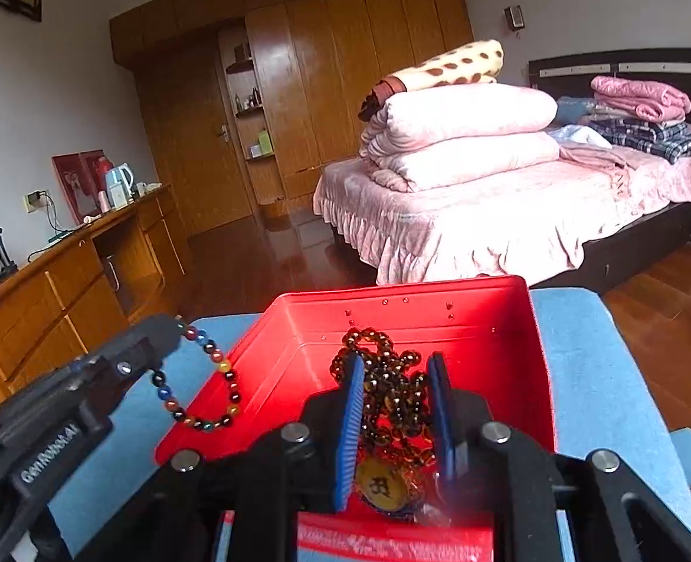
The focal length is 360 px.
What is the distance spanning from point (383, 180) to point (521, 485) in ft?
4.075

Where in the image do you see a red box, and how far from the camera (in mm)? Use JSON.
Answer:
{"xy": [490, 314], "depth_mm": 316}

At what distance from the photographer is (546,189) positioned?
930mm

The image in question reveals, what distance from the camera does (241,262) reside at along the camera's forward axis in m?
2.569

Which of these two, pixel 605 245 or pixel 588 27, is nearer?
pixel 605 245

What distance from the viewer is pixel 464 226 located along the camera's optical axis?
882mm

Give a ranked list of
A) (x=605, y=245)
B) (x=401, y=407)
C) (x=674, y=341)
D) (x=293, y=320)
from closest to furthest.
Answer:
(x=401, y=407) → (x=293, y=320) → (x=674, y=341) → (x=605, y=245)

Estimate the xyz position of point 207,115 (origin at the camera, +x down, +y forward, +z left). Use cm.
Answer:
(-172.7, 338.3, 152.1)

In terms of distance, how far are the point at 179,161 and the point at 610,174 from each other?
3.842m

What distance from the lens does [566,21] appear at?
74.32 inches

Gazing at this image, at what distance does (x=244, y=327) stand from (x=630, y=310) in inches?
48.07

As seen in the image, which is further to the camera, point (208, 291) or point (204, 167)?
point (204, 167)

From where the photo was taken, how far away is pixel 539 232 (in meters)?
0.906

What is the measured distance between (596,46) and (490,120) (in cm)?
192.1

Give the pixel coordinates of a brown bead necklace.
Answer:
(395, 398)

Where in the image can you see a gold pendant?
[380, 486]

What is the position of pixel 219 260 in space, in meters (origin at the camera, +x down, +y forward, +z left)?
(-0.158, 2.771, 1.010)

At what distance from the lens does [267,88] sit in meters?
2.972

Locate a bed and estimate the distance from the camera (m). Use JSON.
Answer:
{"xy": [512, 196], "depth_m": 0.924}

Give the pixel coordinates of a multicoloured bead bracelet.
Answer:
(206, 398)

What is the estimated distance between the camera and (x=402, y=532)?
0.135 metres

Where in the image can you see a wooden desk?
[41,303]

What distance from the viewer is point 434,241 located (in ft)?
2.904
